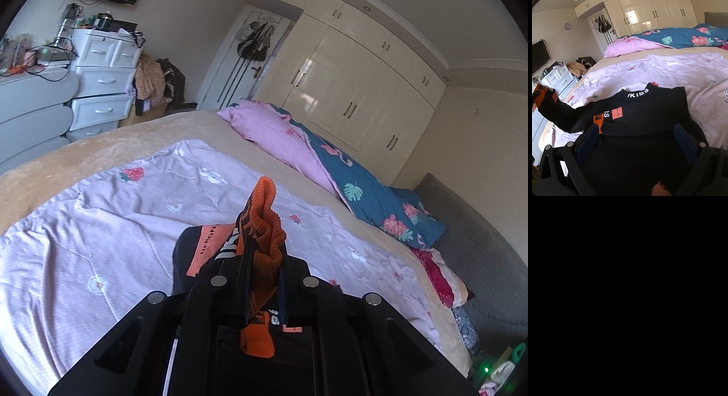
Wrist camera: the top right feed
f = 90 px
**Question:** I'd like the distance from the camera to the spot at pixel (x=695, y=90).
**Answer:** 29.2 cm.

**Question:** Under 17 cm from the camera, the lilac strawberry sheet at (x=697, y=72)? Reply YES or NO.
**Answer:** NO.

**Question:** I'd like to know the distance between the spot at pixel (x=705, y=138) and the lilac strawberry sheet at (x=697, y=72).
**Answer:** 34.8 cm.

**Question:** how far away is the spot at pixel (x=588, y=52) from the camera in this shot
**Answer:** 248.7 cm.

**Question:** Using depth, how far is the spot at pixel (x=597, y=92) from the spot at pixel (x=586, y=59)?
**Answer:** 202.1 cm.

